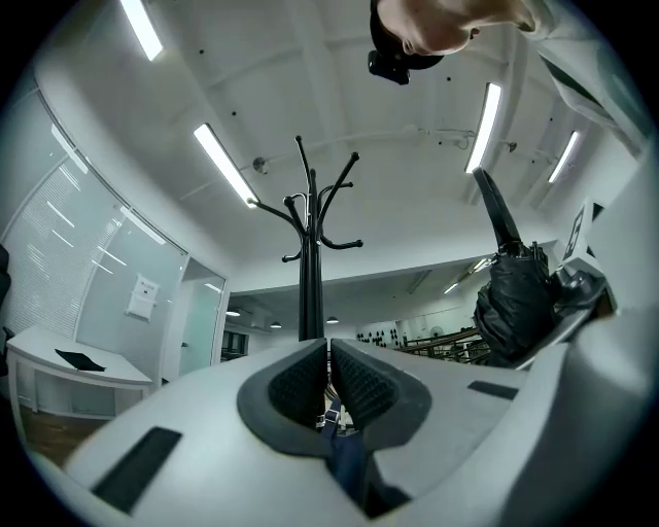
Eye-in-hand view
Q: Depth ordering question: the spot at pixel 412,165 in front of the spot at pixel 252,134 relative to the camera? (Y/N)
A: N
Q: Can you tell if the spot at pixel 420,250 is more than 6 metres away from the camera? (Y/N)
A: N
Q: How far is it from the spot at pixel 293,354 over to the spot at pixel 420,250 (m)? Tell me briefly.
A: approx 3.08 metres
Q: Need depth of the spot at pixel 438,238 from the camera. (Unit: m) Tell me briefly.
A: Roughly 2.67 metres.
